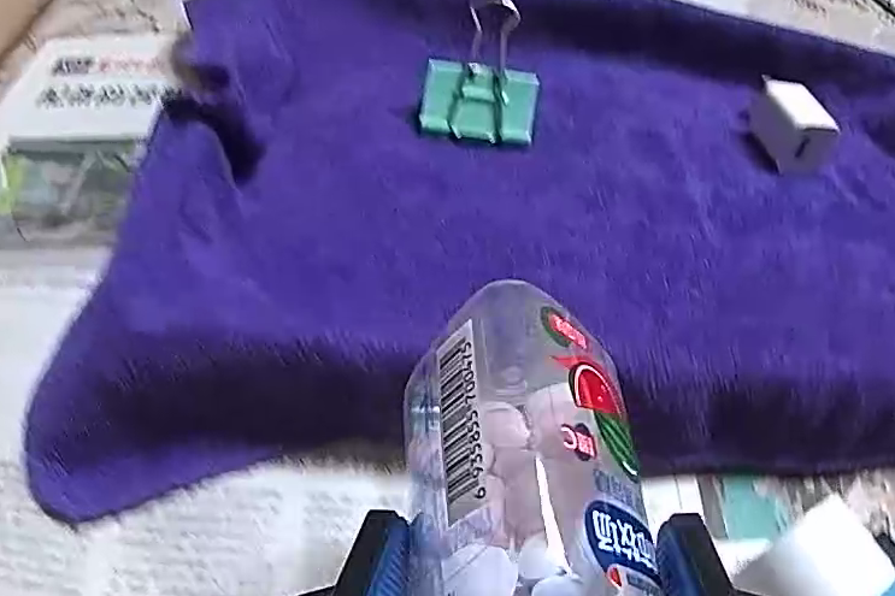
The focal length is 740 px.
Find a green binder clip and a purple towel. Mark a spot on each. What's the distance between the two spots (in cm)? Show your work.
Green binder clip: pixel (474, 102), depth ≈ 26.2 cm
Purple towel: pixel (876, 308), depth ≈ 25.5 cm
Gap in the image plane ≈ 16.8 cm
Depth gap = 26.2 - 25.5 = 0.7 cm
Distance = √(gap in the image plane² + depth gap²) = √(16.8² + 0.7²) = 16.8 cm
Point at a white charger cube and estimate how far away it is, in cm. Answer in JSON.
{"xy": [795, 129], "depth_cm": 27.9}
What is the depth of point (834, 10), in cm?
45.4
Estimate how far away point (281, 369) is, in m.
0.162
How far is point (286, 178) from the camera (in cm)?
23.8
